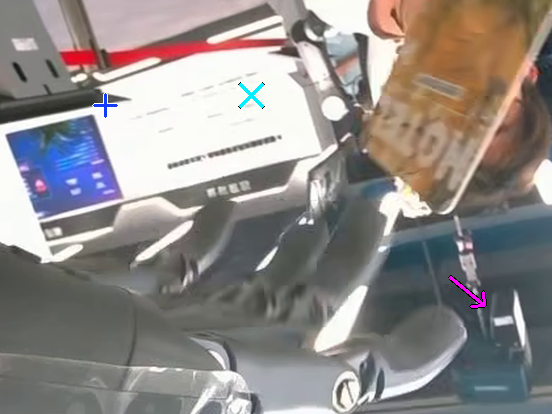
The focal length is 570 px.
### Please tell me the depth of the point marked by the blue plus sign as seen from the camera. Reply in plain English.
4.5 feet.

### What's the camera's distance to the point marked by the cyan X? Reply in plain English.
The depth is 18.6 feet.

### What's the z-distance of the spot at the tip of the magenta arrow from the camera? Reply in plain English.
6.7 feet, roughly.

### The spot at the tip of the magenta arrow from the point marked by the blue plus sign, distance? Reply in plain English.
approx 4.9 feet

